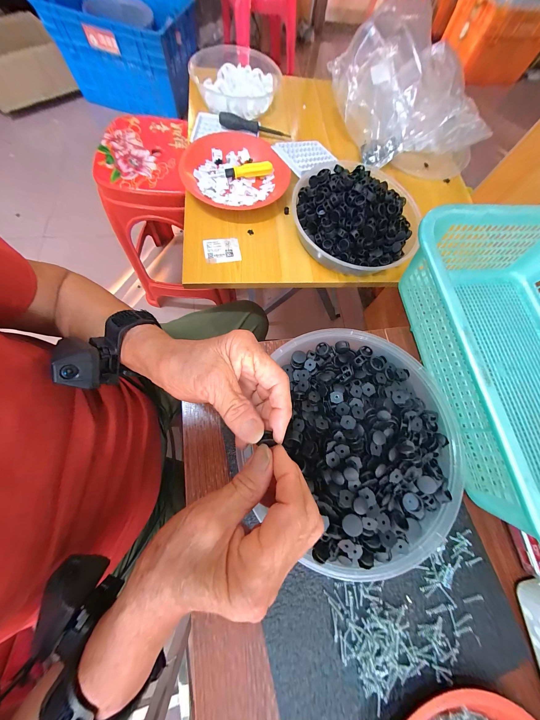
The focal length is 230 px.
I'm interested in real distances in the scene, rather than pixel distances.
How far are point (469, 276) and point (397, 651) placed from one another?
484 millimetres

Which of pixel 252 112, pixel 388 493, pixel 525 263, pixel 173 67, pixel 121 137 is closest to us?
pixel 388 493

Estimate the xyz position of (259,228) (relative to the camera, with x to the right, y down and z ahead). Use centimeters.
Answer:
(-2.0, -24.7, 42.8)

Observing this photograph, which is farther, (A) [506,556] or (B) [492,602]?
(A) [506,556]

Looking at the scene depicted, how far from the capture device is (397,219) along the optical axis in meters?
0.39

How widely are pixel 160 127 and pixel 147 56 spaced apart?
800 millimetres

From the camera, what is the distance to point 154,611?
126 millimetres

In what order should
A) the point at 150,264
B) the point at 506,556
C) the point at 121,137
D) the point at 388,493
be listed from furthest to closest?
the point at 150,264 > the point at 121,137 > the point at 506,556 > the point at 388,493

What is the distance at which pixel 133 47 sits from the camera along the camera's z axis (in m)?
0.91

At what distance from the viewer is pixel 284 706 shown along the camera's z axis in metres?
0.20

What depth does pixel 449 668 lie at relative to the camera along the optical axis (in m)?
0.22

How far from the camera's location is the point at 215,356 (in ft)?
0.55

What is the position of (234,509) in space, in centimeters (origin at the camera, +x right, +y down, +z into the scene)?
(-2.2, 9.1, 13.9)

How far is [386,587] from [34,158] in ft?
6.26

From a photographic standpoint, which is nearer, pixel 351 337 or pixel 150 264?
pixel 351 337

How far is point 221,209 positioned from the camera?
385mm

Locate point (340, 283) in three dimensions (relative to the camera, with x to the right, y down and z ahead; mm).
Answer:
(123, -133, 398)

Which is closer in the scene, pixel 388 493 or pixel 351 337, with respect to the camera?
pixel 388 493

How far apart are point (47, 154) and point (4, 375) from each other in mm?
1597

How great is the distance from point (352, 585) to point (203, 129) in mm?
781

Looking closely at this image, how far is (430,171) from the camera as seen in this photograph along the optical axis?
51.4 cm

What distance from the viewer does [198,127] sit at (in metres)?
0.47

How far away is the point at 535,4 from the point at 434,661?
299.6cm
